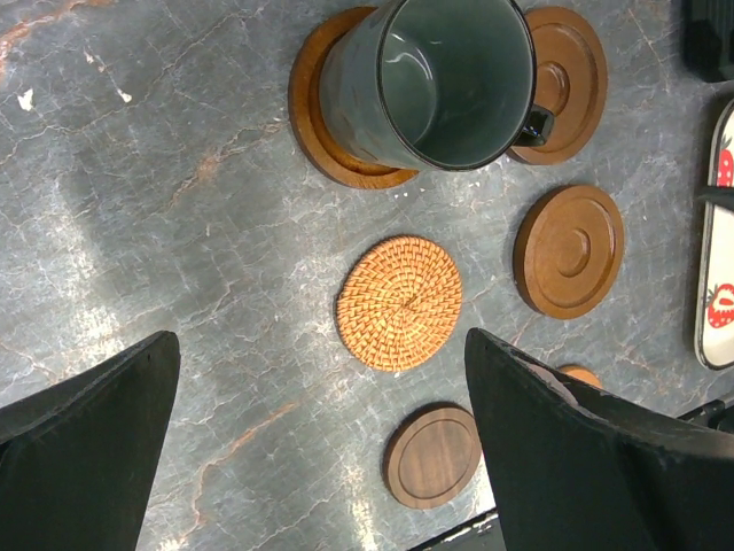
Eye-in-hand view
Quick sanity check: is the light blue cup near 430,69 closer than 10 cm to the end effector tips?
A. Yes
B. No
B.
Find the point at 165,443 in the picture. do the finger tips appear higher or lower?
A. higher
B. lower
A.
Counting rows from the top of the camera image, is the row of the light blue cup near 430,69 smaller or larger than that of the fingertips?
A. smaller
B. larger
A.
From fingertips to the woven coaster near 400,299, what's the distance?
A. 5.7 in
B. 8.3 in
B.
